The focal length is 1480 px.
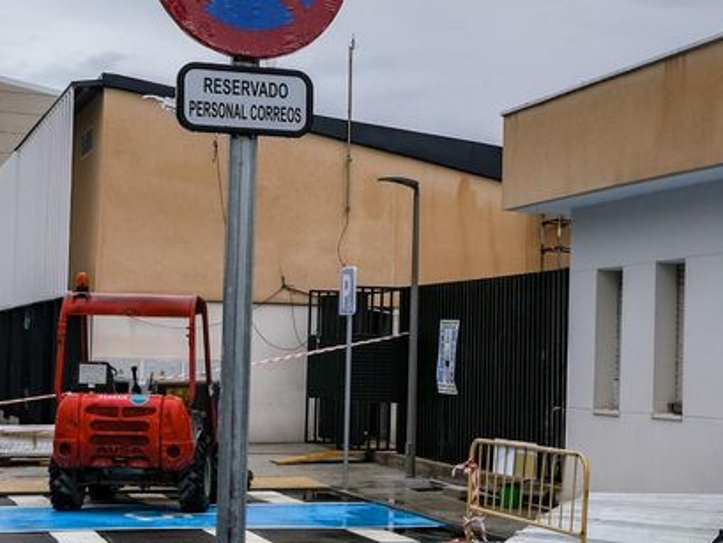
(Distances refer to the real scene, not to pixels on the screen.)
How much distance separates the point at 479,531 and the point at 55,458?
16.9 ft

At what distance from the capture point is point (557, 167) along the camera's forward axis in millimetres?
17770

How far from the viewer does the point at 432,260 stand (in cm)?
2945

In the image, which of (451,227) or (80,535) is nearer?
(80,535)

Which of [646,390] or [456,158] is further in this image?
[456,158]

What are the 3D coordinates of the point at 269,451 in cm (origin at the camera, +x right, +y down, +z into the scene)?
(-160, 319, 2646)

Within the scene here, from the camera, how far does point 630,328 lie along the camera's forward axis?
56.1 ft

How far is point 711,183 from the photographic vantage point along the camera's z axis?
1541cm

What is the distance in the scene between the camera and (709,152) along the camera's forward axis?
14439mm

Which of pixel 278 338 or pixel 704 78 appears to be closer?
pixel 704 78

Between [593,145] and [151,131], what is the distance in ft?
45.6

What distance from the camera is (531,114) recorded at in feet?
60.8

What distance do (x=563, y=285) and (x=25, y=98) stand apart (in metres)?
35.0

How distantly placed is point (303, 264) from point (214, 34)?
24013mm

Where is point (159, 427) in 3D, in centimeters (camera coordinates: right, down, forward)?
(-231, 181, 1752)

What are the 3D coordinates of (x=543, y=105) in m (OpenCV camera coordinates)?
(2.25, -2.05, 18.22)

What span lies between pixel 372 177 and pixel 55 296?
280 inches

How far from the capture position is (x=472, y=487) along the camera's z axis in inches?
621

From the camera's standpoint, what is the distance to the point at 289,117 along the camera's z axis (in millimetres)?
4881

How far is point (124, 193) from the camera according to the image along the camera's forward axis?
94.6 feet

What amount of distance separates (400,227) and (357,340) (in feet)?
16.0
